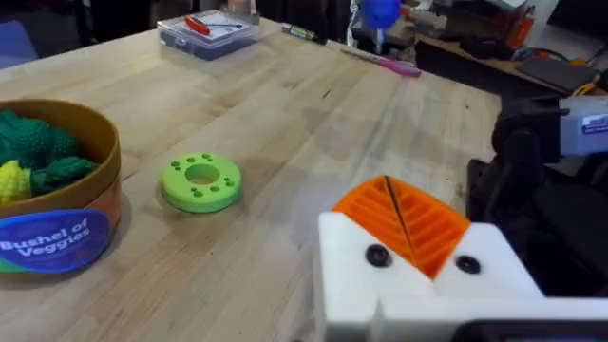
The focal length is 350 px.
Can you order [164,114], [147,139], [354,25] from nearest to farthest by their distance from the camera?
[147,139] < [164,114] < [354,25]

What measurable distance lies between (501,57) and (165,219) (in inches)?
79.32

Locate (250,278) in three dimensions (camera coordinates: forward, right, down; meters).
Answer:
(0.321, -0.047, 0.097)

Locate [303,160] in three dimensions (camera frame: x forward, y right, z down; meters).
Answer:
(0.489, 0.003, -0.020)

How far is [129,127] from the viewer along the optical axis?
1.535 ft

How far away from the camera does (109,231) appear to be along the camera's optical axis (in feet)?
0.989

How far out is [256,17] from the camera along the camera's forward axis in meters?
0.911

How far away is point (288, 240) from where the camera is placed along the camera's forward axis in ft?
1.203

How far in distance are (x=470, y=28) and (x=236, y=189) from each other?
2020 mm

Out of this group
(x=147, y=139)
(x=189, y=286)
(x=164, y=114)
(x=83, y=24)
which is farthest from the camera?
(x=83, y=24)

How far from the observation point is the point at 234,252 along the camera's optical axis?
0.341m

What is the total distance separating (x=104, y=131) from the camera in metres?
0.310

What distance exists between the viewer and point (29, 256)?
24.8 cm

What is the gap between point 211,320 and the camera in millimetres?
284

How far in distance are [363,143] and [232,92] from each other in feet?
0.802

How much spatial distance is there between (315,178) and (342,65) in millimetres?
453

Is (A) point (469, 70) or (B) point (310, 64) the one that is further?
(A) point (469, 70)

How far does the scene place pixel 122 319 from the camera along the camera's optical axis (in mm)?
271

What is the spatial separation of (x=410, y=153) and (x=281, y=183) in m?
0.243

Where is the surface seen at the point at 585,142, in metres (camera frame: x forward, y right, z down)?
(0.377, 0.310, -0.035)

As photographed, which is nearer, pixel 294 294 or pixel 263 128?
pixel 294 294

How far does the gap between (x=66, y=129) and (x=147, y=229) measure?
0.390ft
